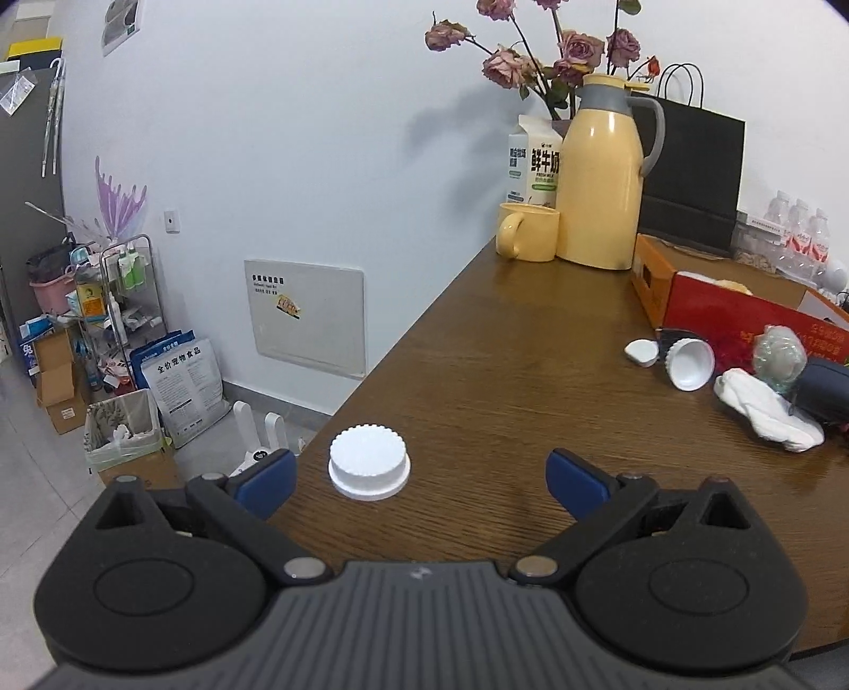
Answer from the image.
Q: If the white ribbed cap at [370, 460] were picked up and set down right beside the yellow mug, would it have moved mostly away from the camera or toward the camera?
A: away from the camera
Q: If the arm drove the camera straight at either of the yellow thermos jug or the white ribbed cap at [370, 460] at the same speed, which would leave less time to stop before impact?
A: the white ribbed cap
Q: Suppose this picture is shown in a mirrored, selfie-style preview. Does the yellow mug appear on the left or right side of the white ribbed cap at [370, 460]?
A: left
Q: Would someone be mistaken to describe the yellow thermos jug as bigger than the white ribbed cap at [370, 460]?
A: no
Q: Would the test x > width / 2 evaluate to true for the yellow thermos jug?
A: yes
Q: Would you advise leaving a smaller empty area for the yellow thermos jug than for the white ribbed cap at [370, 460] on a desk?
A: no
